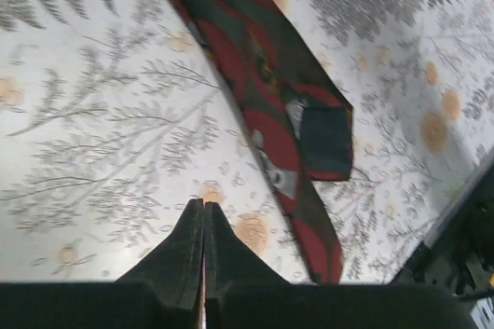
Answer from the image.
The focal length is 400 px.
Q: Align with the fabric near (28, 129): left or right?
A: It's left for the fabric near (28, 129).
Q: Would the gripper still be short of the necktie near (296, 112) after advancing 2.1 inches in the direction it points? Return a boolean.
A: True
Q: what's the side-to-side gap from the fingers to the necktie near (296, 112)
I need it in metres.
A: 0.062 metres right to line up with the necktie near (296, 112).
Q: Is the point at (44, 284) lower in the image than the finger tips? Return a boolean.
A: True.
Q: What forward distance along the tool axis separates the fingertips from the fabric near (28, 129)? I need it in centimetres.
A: 6.5 centimetres or so.
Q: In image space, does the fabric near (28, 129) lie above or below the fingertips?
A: The fabric near (28, 129) appears above the fingertips in the picture.
